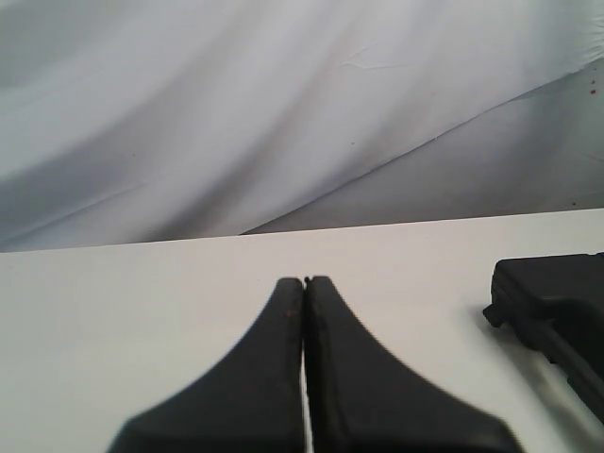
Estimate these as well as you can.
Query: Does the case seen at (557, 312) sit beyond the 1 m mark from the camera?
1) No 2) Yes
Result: 1) No
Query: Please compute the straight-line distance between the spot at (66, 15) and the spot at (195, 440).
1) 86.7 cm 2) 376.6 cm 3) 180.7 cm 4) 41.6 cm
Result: 1) 86.7 cm
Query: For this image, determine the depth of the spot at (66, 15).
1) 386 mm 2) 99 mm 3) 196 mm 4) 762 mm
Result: 4) 762 mm
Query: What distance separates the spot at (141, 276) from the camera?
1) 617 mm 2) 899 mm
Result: 1) 617 mm
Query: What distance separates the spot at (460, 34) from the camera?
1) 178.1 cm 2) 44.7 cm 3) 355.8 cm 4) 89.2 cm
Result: 4) 89.2 cm
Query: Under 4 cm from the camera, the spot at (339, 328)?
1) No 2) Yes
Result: 1) No
